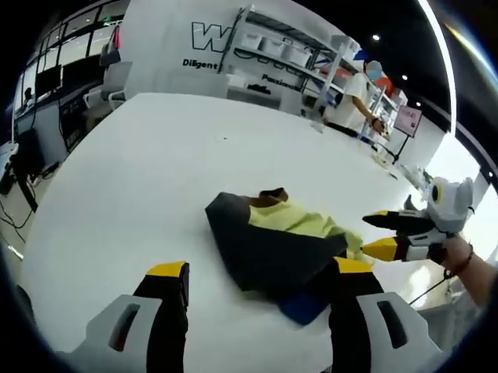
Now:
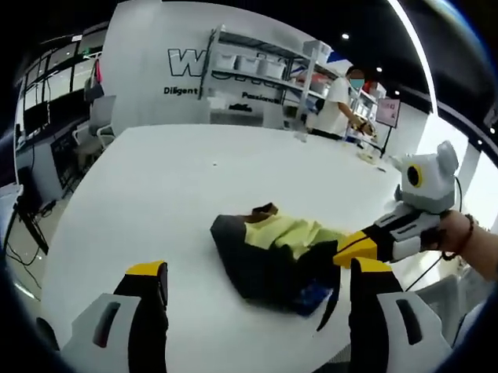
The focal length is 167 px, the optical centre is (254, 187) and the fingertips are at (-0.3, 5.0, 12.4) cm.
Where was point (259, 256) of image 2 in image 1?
[263, 245]
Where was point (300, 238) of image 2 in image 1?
[313, 232]
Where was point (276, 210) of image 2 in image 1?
[287, 196]
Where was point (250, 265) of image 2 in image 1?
[251, 256]
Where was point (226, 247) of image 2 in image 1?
[224, 231]
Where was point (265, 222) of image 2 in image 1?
[272, 209]
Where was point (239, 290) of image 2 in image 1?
[235, 280]
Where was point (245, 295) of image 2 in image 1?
[242, 286]
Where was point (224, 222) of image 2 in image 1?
[225, 202]
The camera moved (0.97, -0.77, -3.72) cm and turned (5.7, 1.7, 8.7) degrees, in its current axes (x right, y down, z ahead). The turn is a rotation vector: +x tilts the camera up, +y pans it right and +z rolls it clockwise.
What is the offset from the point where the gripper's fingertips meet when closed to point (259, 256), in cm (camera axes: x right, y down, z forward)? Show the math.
Same point in image 1: (263, 245)
Lens distortion: small
Without the rotation = (263, 245) rotated by (-5.7, -1.7, -8.7) degrees = (269, 262)
Disparity in x = 269 − 259 = 10 px
Pixels from centre = 269 − 254 = 15 px
Depth = (focal length × move right − pixels from centre × move ahead) / disparity = (167 × 0.97 − 15 × (-3.72)) / 10 = (161.99 − (-55.8)) / 10 = 217.79 / 10 = 21.8 cm
Right of the camera ≈ 0.7 cm
Down from the camera ≈ 9.6 cm
Offset = (right, down, depth) − fingertips = (0.7, 9.6, 21.8) − (-0.3, 5.0, 12.4) = (1.0, 4.6, 9.4) cm
Is that point where the fingertips would close? no
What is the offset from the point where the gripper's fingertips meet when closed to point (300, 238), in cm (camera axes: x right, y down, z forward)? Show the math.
Same point in image 1: (313, 232)
Lens distortion: too large to triangulate
Estimated depth ≈ 25.2 cm
Right of the camera ≈ 7.4 cm
Down from the camera ≈ 8.2 cm
Offset = (right, down, depth) − fingertips = (7.4, 8.2, 25.2) − (-0.3, 5.0, 12.4) = (7.7, 3.2, 12.8) cm
Is that point where the fingertips would close? no
